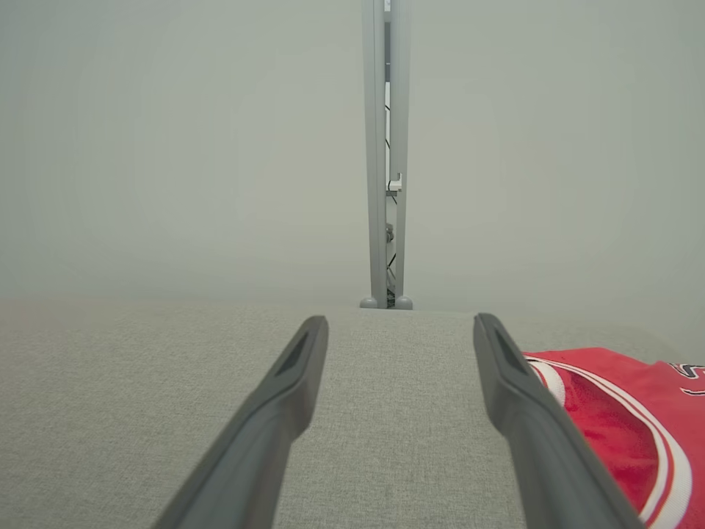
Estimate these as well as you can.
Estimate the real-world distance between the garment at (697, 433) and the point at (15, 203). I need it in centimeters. 113.7 centimeters.
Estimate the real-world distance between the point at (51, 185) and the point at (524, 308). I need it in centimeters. 100.8 centimeters.
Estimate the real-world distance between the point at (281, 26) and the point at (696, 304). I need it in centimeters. 97.3 centimeters.
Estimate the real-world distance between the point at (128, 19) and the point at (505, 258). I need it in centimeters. 80.2 centimeters.
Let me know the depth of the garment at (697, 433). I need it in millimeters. 197 millimeters.
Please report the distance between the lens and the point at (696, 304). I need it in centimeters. 67.2 centimeters.
